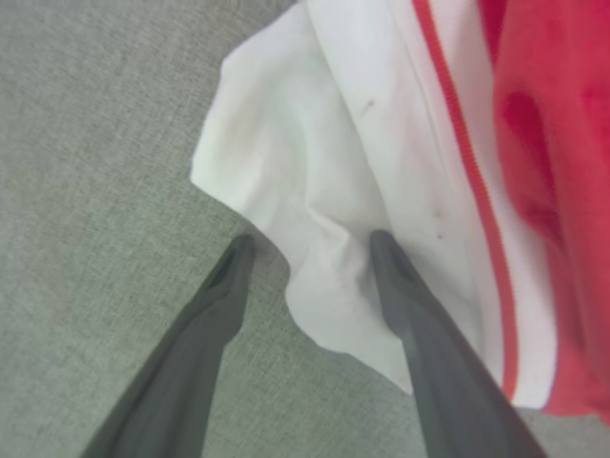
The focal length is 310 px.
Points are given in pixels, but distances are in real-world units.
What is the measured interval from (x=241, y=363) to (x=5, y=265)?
9.3cm

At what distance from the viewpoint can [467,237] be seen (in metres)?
0.09

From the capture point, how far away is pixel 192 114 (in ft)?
0.29

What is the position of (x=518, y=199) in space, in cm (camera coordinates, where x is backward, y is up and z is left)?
(-7.8, 0.8, -5.7)

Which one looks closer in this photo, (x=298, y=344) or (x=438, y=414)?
(x=438, y=414)

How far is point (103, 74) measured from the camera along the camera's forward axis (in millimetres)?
91

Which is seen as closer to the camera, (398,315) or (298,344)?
(398,315)

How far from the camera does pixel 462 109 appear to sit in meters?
0.08

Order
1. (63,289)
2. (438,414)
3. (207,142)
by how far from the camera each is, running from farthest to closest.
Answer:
(63,289)
(207,142)
(438,414)

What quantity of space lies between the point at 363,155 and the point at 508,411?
67mm

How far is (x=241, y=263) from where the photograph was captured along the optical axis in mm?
90

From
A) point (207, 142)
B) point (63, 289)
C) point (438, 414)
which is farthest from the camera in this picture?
point (63, 289)

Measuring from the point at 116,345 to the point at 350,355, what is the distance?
0.08m

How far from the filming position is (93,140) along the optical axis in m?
0.10

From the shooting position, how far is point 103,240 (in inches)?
4.09

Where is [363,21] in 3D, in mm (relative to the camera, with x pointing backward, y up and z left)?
(-74, 51, -14)

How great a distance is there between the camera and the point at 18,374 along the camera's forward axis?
12.7 centimetres

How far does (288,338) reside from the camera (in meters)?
0.10

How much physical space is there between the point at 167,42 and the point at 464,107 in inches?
3.25

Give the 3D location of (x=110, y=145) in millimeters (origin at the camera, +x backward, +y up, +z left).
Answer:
(-96, 25, 58)

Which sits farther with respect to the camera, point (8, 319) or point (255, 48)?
point (8, 319)

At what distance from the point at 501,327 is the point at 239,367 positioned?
0.274 feet

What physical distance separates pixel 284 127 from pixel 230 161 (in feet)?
0.06
